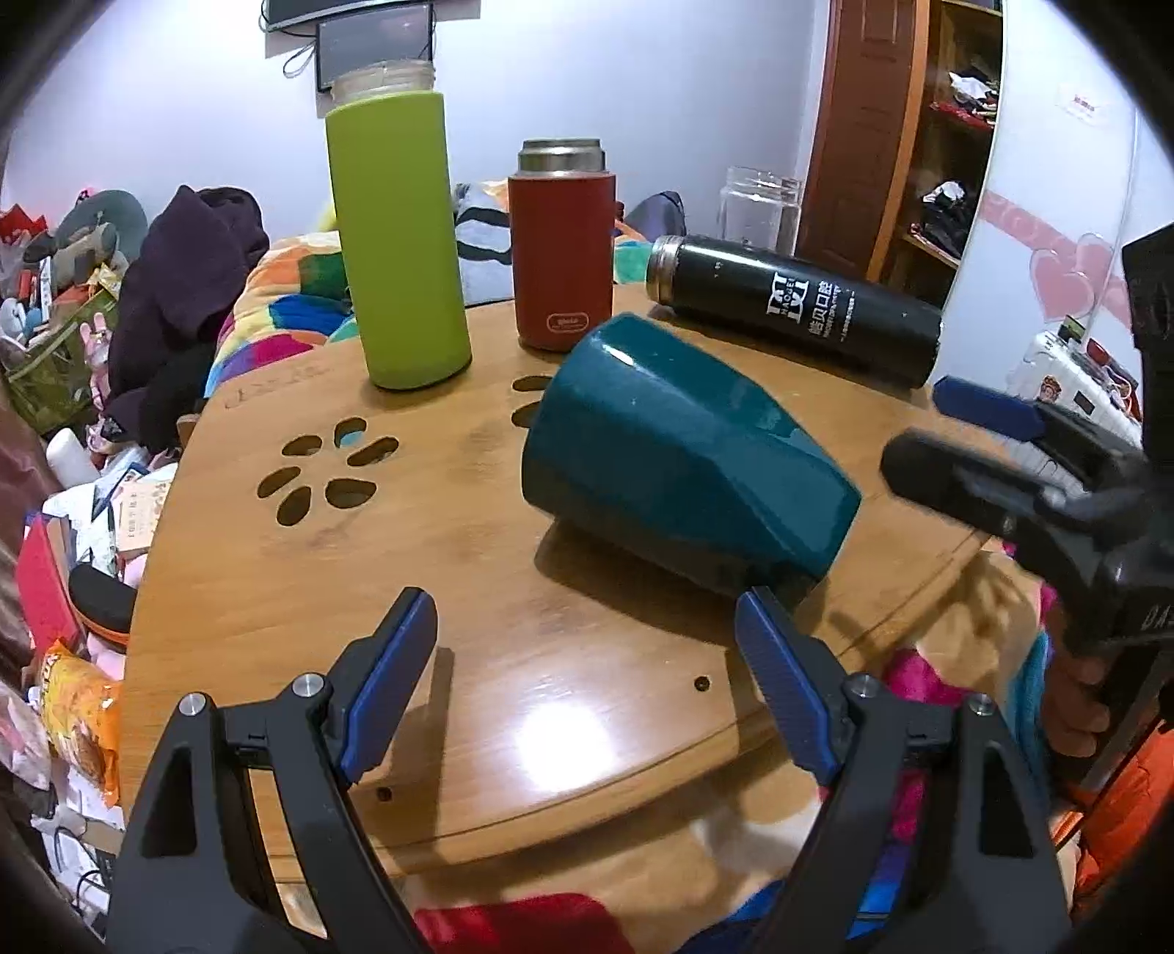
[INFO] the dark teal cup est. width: 6.1 cm
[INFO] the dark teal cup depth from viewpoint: 11.5 cm
